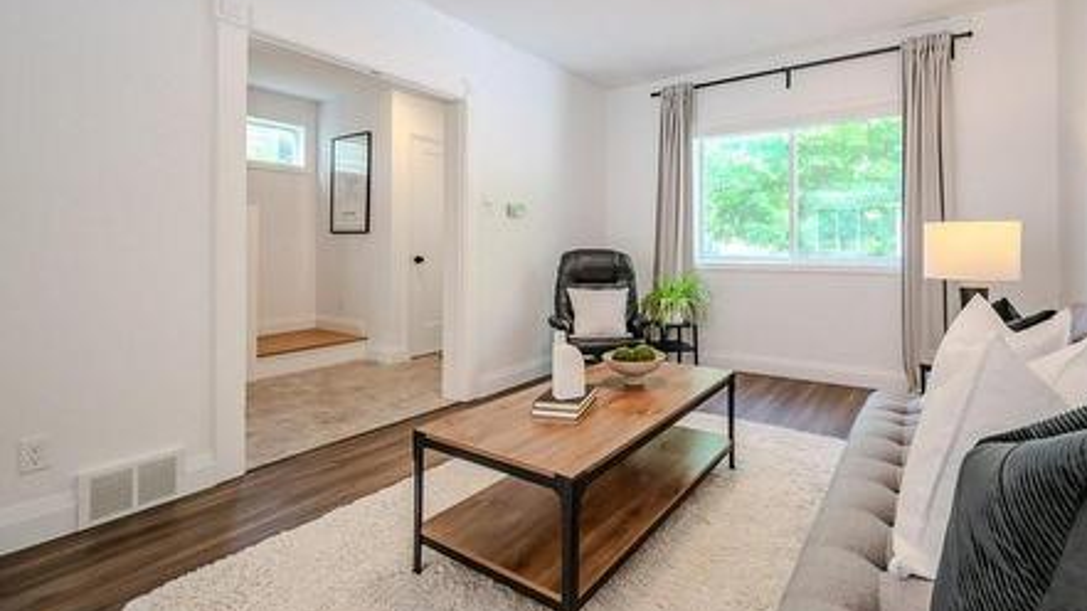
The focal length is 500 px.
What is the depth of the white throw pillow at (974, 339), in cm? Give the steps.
Endpoints: (928, 373), (1072, 326)
Actual span ≈ 40.3 cm
Span in the image = √((1072 − 928)² + (373 − 326)²) = 151 px
Depth = focal length × actual span / span in the image = 500 × 40.3 / 151 = 133.4 cm
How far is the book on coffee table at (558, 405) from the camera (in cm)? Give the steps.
Endpoints: (531, 407), (594, 402)
Actual span ≈ 21.4 cm
Span in the image = √((594 − 531)² + (407 − 402)²) = 63 px
Depth = focal length × actual span / span in the image = 500 × 21.4 / 63 = 169.8 cm
